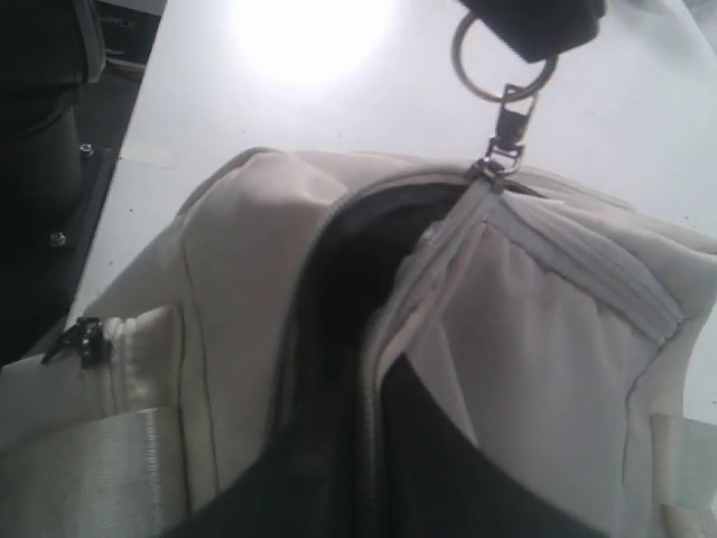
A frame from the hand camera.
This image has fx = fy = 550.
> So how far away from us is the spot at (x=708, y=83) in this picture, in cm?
76.8
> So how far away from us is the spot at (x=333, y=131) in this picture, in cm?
47.6
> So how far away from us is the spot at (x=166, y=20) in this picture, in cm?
48.7
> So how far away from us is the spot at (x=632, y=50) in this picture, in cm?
74.8
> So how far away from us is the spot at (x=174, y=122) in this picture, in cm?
42.5
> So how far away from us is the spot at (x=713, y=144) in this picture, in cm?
67.9
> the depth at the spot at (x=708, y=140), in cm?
67.9
